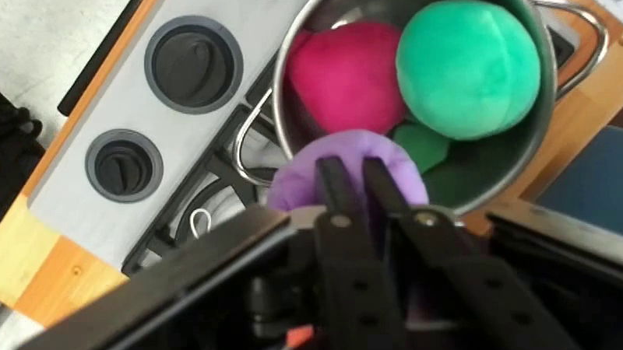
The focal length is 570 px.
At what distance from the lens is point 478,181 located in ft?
0.831

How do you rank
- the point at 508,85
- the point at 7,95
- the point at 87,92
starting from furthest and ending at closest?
1. the point at 7,95
2. the point at 87,92
3. the point at 508,85

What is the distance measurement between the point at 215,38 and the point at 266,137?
0.205ft

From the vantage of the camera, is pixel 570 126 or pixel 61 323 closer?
pixel 61 323

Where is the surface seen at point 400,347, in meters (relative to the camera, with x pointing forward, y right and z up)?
(0.083, 0.012, -0.024)

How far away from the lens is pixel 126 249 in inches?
13.67

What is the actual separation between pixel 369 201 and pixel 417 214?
0.020m

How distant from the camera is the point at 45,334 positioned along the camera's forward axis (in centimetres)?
9.0

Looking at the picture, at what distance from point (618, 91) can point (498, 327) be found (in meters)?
0.307

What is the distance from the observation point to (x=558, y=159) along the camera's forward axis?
0.356 m

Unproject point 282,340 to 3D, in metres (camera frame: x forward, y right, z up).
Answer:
(0.128, -0.007, -0.036)

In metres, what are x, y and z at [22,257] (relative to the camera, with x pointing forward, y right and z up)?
(0.362, -0.188, -0.054)

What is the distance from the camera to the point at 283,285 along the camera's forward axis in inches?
4.91

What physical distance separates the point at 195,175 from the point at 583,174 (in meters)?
0.206

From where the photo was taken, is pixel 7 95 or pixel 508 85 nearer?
pixel 508 85

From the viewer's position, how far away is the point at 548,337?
0.088 metres

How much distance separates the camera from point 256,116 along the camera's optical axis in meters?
0.317

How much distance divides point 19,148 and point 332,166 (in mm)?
742

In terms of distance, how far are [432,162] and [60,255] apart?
0.244 m

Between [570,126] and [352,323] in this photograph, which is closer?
[352,323]

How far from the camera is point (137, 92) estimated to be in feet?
1.058

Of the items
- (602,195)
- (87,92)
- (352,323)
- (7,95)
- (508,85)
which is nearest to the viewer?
(352,323)

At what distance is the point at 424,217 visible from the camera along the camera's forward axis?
0.133 m
